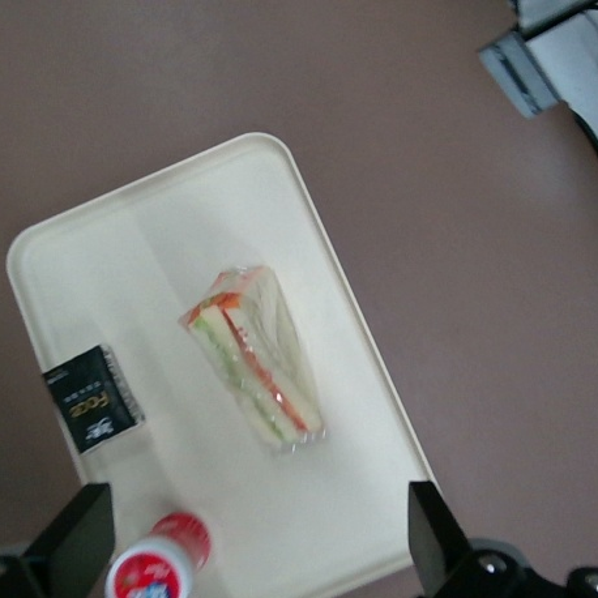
Input: If this image were projected onto a thin screen and watched from in front of the screen, would the sandwich at (255, 371) appear to the left or right of the red-capped bottle at (154, 581)?
Output: Right.
Input: If sunlight bounced off a mirror at the sandwich at (255, 371) and landed on the red-capped bottle at (154, 581), which way in the frame would the reflected light travel, left or right?
Output: Left.
